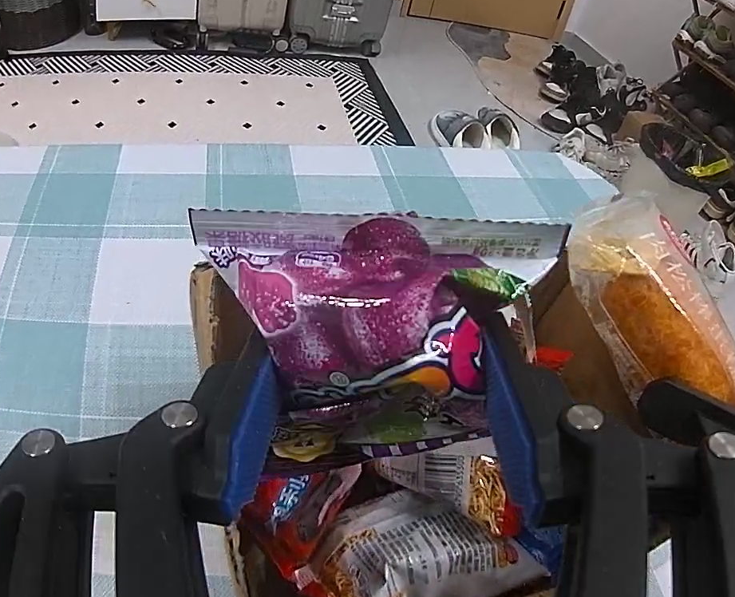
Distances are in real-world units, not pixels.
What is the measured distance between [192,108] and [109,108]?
230 mm

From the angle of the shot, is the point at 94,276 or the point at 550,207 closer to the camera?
the point at 94,276

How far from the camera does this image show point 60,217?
1.023 feet

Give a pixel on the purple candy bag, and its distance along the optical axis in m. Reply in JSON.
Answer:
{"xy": [353, 310], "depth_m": 0.102}

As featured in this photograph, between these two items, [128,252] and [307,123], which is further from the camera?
[307,123]

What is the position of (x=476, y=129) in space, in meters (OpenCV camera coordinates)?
(0.290, -0.439, 1.217)

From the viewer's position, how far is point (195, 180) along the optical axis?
14.44 inches

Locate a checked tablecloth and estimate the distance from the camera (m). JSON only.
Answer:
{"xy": [22, 302], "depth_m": 0.263}

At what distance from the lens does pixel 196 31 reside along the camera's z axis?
1.342 meters

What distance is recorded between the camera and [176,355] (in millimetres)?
274

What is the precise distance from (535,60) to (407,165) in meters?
1.838

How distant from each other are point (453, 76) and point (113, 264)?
157.0cm

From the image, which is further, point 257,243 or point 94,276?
point 94,276

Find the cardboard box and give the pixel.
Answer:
[226, 326]

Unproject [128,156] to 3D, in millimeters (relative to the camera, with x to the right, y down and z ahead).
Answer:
(-203, -110, 367)

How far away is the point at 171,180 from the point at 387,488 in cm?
28.4

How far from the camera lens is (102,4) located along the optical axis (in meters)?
1.174

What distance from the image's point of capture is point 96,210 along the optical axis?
32.4 centimetres

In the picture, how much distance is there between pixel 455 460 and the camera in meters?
0.180

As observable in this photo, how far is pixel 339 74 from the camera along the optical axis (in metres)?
1.420
